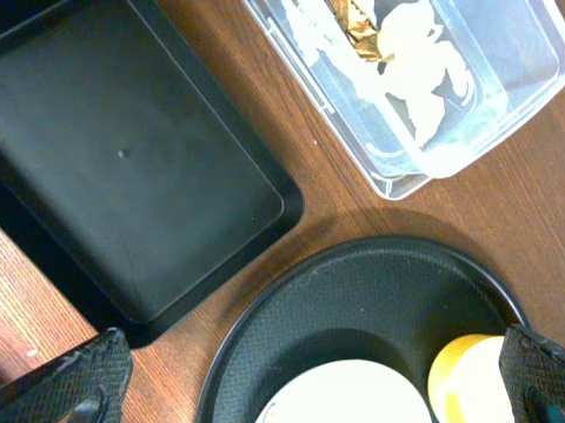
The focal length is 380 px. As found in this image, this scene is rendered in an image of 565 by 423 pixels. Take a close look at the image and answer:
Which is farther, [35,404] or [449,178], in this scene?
[449,178]

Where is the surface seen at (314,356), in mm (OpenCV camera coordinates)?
(31, 136, 355)

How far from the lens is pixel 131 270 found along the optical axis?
32.9cm

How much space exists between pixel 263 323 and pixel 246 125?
0.18 metres

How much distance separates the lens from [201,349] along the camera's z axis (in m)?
0.34

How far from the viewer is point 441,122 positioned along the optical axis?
15.16 inches

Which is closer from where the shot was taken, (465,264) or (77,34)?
(77,34)

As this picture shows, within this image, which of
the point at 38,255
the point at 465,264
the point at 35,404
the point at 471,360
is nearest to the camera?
the point at 35,404

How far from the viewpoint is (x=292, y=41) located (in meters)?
0.36

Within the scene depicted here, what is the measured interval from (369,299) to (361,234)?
6.3cm

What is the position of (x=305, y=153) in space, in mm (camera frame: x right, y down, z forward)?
(23, -55, 364)

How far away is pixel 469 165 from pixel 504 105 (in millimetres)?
75

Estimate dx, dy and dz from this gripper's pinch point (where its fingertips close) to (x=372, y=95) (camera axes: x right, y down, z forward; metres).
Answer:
(0.059, -0.120, 0.182)

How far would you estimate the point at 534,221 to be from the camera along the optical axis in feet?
1.35

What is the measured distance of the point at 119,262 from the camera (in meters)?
0.33

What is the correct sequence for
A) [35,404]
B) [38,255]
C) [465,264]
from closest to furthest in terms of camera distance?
[35,404] < [38,255] < [465,264]

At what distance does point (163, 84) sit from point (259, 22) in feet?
0.35

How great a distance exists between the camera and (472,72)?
0.40m

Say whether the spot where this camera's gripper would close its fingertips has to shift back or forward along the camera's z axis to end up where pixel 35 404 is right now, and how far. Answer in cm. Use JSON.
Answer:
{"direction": "back", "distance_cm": 2.6}

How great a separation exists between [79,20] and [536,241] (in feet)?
1.65

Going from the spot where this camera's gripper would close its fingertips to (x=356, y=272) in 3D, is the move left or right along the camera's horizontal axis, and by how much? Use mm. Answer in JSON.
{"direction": "right", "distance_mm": 63}

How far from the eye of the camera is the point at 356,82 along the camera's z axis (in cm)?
34.4

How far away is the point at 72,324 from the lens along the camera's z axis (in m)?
0.32

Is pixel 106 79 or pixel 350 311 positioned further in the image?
pixel 350 311

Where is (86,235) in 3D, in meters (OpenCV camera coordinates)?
(-0.157, 0.020, 0.324)

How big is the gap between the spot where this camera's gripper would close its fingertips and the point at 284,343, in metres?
0.27

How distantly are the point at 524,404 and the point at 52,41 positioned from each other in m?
0.39
